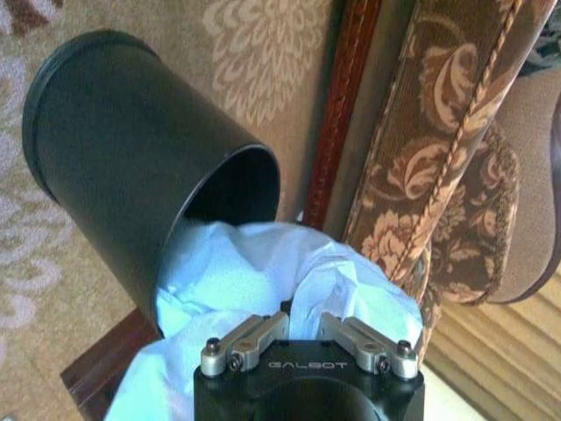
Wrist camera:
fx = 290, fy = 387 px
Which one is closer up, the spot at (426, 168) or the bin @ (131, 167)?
It's the bin @ (131, 167).
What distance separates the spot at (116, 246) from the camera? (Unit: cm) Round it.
Its depth is about 30 centimeters.
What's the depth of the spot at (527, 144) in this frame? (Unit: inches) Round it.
50 inches.
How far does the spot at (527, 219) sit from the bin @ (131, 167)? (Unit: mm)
Roughly 1758 millimeters in a straight line.
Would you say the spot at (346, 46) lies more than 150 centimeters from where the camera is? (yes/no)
no
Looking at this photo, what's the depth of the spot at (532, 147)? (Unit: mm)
1281 millimeters or so.
